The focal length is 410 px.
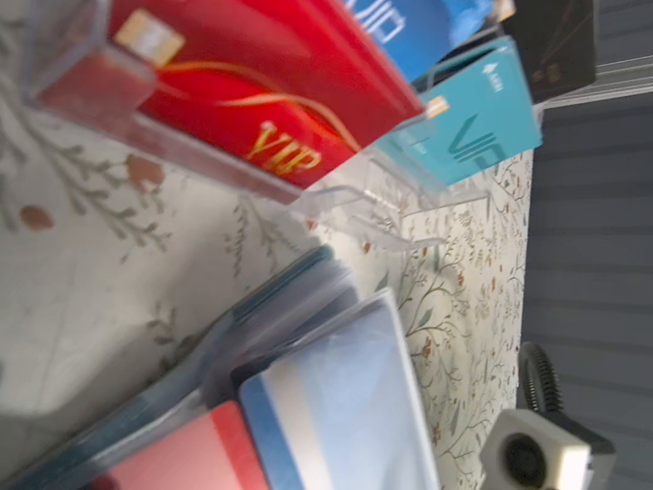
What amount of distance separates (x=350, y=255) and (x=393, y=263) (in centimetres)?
5.1

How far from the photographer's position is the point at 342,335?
0.454 ft

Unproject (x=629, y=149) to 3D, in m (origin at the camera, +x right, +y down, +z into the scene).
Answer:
(0.476, -0.137, 0.653)

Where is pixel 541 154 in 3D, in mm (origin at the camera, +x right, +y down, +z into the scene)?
(375, -145, 725)

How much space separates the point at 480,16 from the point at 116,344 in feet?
0.449

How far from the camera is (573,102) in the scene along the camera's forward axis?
2.330ft

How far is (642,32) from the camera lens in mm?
597

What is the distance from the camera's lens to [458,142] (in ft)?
0.619

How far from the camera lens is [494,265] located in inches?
18.48

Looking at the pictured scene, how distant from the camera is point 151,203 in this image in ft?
0.385

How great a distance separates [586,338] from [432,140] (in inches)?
24.03

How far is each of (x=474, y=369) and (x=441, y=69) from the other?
13.30 inches

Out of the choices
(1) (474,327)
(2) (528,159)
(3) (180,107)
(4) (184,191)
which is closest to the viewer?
(3) (180,107)

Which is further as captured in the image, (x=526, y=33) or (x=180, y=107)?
(x=526, y=33)

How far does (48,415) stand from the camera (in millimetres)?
94

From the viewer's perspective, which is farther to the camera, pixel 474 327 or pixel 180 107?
pixel 474 327

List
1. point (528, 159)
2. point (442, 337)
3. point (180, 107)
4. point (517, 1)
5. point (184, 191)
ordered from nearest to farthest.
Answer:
point (180, 107), point (184, 191), point (517, 1), point (442, 337), point (528, 159)

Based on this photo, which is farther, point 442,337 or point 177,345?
point 442,337

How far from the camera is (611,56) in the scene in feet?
2.138

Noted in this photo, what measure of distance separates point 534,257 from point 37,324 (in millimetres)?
739

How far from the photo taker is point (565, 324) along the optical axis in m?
0.655

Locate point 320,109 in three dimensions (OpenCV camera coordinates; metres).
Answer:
(-0.002, -0.036, 0.122)

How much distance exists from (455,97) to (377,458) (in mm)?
127
